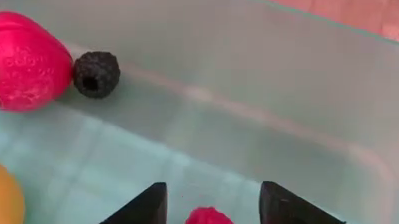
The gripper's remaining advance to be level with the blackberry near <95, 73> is 63 millimeters.
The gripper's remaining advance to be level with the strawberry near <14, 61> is 43 millimeters.
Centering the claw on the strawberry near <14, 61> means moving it 83 millimeters left and 40 millimeters up.
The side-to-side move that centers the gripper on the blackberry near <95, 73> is 55 millimeters left.
